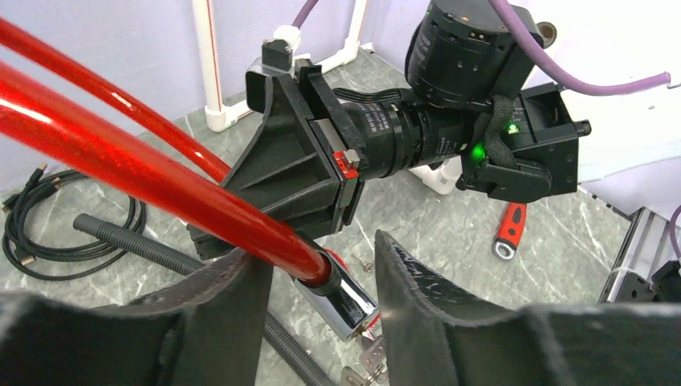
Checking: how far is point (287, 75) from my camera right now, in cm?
23 centimetres.
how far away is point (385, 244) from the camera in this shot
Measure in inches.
5 inches.
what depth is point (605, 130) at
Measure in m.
0.23 metres.
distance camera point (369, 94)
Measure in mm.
242 millimetres.
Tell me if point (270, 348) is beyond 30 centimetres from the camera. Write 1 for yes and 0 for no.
1
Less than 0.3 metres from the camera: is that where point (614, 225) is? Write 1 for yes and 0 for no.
0
